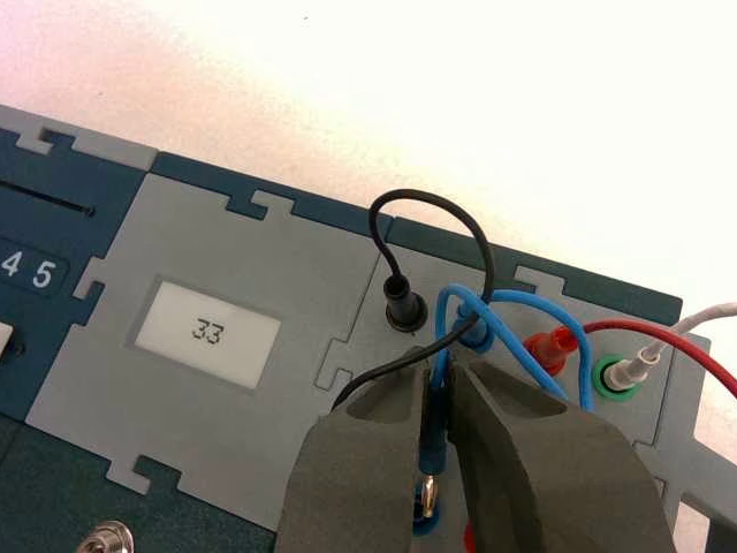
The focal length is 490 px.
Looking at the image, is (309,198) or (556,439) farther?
(309,198)

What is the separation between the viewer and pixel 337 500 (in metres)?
0.07

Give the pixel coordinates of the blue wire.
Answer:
(542, 304)

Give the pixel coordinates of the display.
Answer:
[207, 333]

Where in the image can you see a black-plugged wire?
(403,305)

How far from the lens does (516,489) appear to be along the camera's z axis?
77 mm

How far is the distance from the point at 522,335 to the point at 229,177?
4.87 inches

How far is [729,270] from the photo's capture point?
0.23 metres

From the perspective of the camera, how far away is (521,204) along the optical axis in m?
0.26

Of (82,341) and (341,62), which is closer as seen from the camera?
(82,341)

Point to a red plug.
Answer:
(555, 345)

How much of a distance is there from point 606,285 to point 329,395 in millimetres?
99

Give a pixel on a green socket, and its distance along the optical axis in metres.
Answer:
(601, 386), 0.147 metres

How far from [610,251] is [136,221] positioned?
0.22 metres

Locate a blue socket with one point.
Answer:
[433, 517]

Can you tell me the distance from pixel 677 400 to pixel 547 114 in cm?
18.5

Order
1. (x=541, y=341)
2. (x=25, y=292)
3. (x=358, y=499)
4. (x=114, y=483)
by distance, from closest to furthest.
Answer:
(x=358, y=499)
(x=541, y=341)
(x=114, y=483)
(x=25, y=292)

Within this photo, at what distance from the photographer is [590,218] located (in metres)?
0.25

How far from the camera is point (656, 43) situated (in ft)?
0.90

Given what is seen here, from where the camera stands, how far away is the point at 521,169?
10.52 inches

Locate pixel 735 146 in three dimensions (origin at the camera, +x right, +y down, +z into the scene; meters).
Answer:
(0.200, -0.071, 0.249)

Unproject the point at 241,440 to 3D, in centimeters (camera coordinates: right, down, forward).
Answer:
(-4.2, 5.5, 16.6)

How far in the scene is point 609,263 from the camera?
24.5 centimetres
